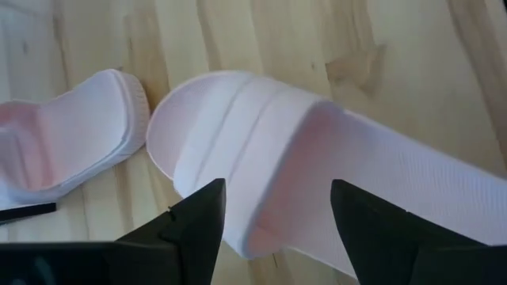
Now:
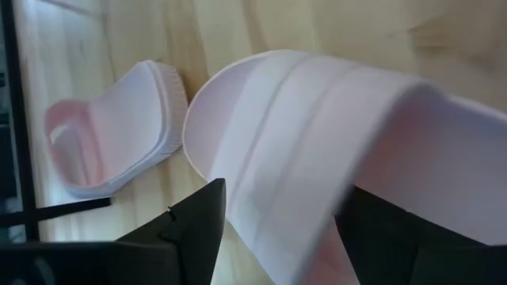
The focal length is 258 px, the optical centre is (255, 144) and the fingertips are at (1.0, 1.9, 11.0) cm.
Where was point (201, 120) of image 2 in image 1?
[165, 124]
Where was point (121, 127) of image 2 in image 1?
[77, 131]
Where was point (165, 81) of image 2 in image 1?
[129, 89]
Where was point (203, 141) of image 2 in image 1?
[166, 142]
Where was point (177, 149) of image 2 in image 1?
[136, 150]
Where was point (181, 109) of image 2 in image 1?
[143, 114]
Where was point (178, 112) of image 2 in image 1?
[140, 116]
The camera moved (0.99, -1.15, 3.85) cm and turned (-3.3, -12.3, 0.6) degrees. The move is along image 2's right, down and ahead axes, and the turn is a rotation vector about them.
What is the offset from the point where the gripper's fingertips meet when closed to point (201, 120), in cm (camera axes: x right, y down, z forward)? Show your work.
Same point in image 1: (165, 124)
Lens distortion: small
With the camera's turn undone = (165, 124) rotated by (3.3, 12.3, -0.6) degrees = (223, 111)
Shift in x = 223 - 201 = 22 px
Pixels from centre = 223 - 255 = -32 px
Depth = (focal length * move right - pixels from centre * move ahead) / shift = (258 * 0.99 - (-32) * 3.85) / 22 = (255.42 - (-123.2)) / 22 = 378.62 / 22 = 17.2 cm
Right of the camera = (x - centre x) * depth / focal length = (201 - 255) * 17.2 / 258 = -3.6 cm
Down from the camera = (y - centre y) * depth / focal length = (120 - 144) * 17.2 / 258 = -1.6 cm
From the fingertips = (right, down, depth) - fingertips = (-3.6, -1.6, 17.2) - (1.0, 1.9, 11.0) = (-4.6, -3.5, 6.2) cm
Between the fingers? no
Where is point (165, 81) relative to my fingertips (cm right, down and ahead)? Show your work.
Same point in image 1: (129, 89)
Lens distortion: small
With the camera's turn undone = (129, 89) rotated by (3.3, 12.3, -0.6) degrees = (190, 79)
Shift in x = 190 - 165 = 25 px
Pixels from centre = 190 - 255 = -65 px
Depth = (focal length * move right - pixels from centre * move ahead) / shift = (258 * 0.99 - (-65) * 3.85) / 25 = (255.42 - (-250.25)) / 25 = 505.67 / 25 = 20.2 cm
Right of the camera: about -7.2 cm
Down from the camera: about -5.0 cm
From the fingertips = (right, down, depth) - fingertips = (-7.2, -5.0, 20.2) - (1.0, 1.9, 11.0) = (-8.2, -6.9, 9.2) cm
Between the fingers? no
